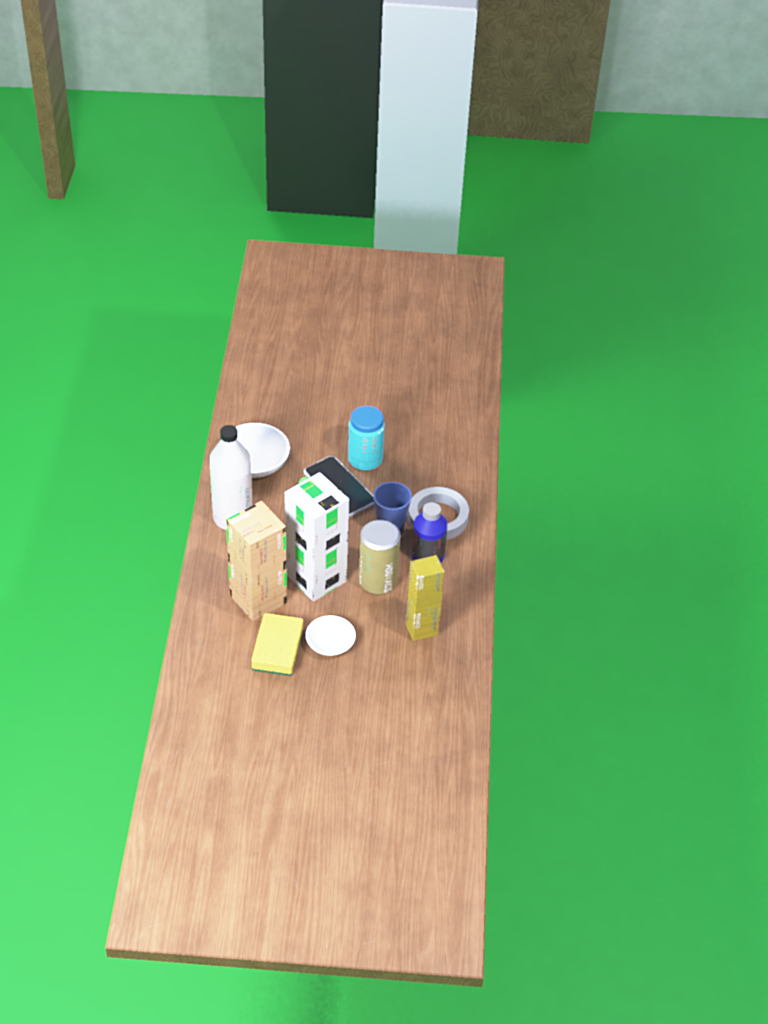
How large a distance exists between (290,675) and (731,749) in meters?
1.367

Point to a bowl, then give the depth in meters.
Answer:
(330,635), 2.729 meters

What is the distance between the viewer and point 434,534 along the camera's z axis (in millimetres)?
2784

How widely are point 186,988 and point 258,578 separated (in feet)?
3.277

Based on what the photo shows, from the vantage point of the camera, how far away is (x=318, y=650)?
268.5 centimetres

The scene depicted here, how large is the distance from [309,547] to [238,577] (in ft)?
0.425

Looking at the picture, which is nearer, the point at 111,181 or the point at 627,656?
the point at 627,656

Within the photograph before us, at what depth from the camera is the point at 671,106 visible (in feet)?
17.443

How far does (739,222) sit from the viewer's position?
4957mm

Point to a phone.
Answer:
(343, 483)

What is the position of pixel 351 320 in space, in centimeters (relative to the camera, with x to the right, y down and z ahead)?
(-6.5, -38.2, 328.0)

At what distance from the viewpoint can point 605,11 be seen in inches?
191.55

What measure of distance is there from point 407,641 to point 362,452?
40.1 centimetres

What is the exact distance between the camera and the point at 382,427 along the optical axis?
294.3 cm

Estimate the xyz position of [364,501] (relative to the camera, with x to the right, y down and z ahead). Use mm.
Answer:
(-35, -19, 2933)

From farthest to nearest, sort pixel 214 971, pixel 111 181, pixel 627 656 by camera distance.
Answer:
pixel 111 181 → pixel 627 656 → pixel 214 971

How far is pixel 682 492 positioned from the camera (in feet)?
13.711

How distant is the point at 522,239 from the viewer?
4.863 m

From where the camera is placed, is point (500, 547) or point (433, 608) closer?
point (433, 608)
